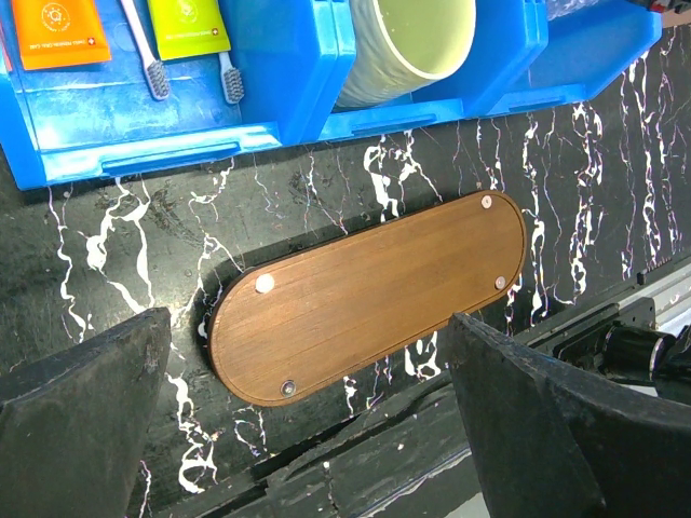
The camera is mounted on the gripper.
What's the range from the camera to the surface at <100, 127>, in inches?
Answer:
10.6 in.
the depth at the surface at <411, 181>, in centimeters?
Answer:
40.5 cm.
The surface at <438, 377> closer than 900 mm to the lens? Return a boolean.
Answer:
True
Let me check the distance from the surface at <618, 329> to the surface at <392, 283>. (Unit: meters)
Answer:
0.357 m.
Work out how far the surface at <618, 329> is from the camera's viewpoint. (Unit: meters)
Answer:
0.572 m.
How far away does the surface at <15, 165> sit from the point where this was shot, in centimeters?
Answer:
19.6 cm.
